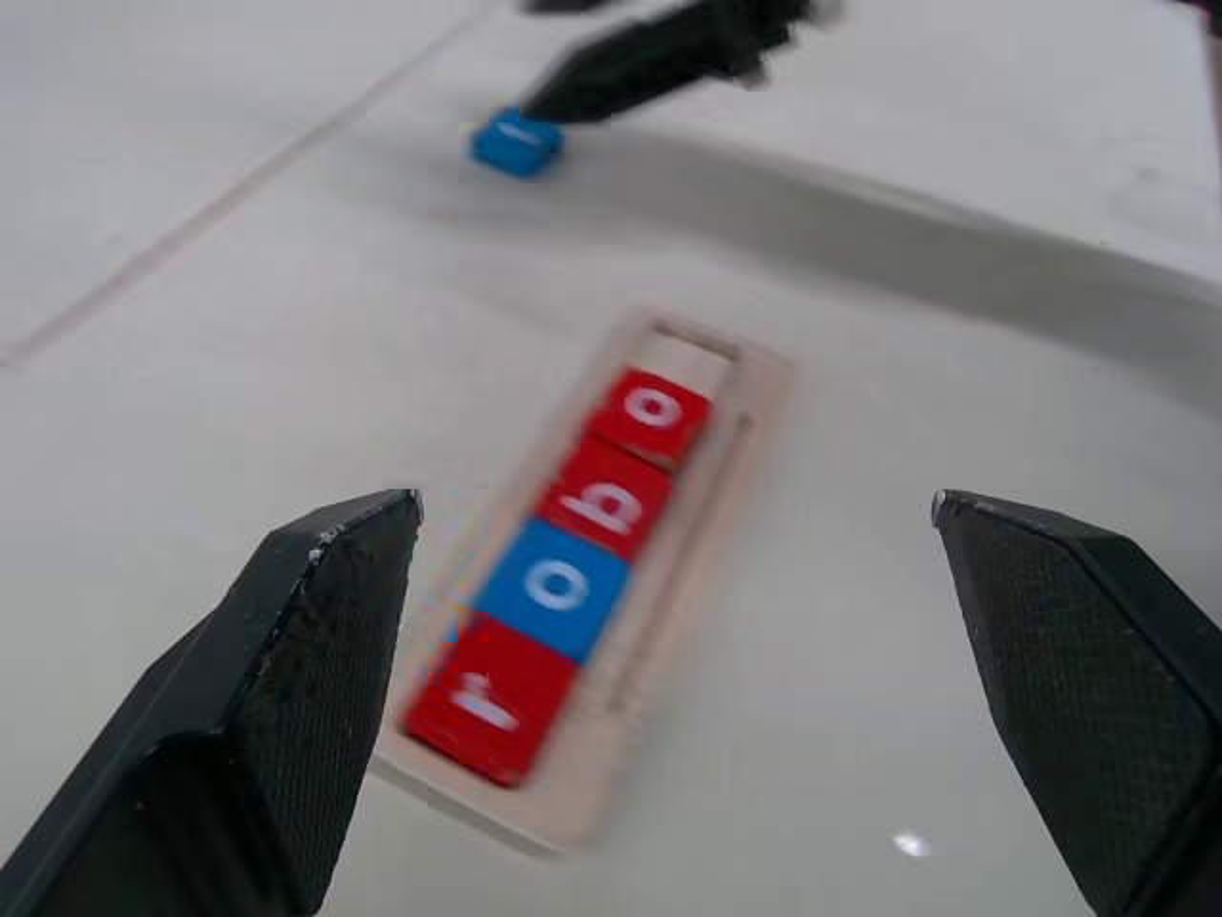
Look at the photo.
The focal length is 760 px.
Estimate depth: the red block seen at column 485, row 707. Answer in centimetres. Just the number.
17.1
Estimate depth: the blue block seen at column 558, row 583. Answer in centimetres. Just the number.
19.2
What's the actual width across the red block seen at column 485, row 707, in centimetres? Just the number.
2.9
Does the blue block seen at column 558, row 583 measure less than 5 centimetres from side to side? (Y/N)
Y
